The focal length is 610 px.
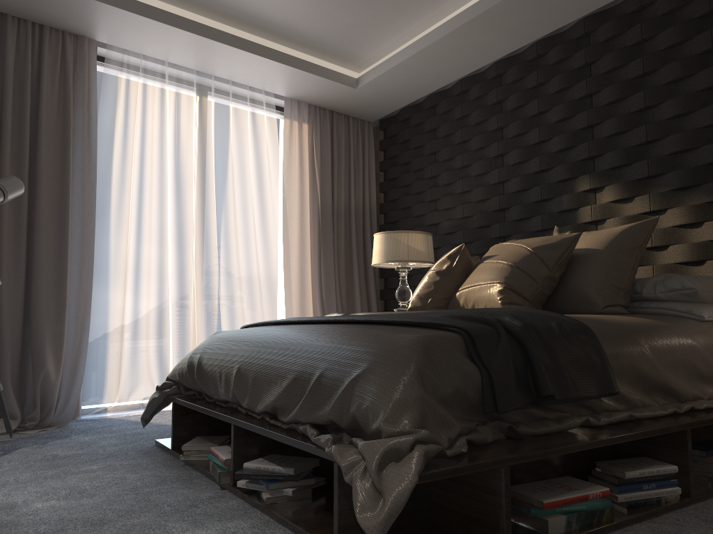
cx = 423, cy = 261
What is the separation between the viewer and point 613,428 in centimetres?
190

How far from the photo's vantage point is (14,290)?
3.59m

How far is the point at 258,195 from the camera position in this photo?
4.98 metres

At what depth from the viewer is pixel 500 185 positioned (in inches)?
174

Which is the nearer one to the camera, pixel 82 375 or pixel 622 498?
pixel 622 498

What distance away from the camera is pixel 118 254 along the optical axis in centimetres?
411

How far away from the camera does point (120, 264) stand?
4105mm

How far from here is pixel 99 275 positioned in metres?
4.05

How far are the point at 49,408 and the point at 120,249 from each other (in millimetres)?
1095

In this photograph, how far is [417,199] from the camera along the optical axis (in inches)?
207

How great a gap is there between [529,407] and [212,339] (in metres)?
1.67

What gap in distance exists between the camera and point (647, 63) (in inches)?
136

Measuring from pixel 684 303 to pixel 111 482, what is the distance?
248 cm

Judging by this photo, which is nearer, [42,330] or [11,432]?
[11,432]

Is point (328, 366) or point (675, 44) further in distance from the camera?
point (675, 44)

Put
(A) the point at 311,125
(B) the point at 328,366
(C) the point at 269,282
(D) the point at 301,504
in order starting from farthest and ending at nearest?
(A) the point at 311,125 > (C) the point at 269,282 > (D) the point at 301,504 > (B) the point at 328,366

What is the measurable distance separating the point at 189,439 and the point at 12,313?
5.13 ft

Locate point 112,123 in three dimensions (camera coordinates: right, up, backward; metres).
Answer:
(-2.12, 0.94, -4.17)

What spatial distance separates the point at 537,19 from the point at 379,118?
2.18 m

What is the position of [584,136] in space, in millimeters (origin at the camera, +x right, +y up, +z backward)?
(1005, 778, -3829)

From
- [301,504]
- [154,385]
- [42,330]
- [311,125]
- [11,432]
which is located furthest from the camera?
[311,125]

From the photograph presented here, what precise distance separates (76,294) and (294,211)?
1.81 m

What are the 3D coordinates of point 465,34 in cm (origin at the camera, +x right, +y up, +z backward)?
(28, 151, -407)
